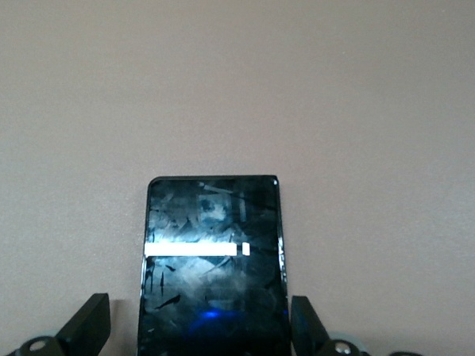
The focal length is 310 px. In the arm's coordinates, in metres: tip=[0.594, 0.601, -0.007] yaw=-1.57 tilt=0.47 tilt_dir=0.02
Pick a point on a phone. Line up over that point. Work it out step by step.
Phone: at (214, 323)
Where the gripper would land: (202, 303)
Gap right in the picture ≈ 0.006 m
Gap up in the picture ≈ -0.009 m
Picture right, in the arm's axes = (cos(yaw), sin(yaw)) = (cos(-1.57), sin(-1.57)) = (0.001, -1.000)
Picture up, in the arm's axes = (-sin(yaw), cos(yaw)) = (1.000, 0.001)
Move = gap right × picture right + gap up × picture up = 0.006 × (0.001, -1.000) + (-0.009) × (1.000, 0.001) = (-0.009, -0.006) m
Goal = tip + move = (0.594, 0.601) + (-0.009, -0.006) = (0.585, 0.595) m
Distance to move = √((-0.009)² + (-0.006)²) = 0.011 m
Lined up before moving (within 0.02 m)? 0.011 < 0.02, so yes
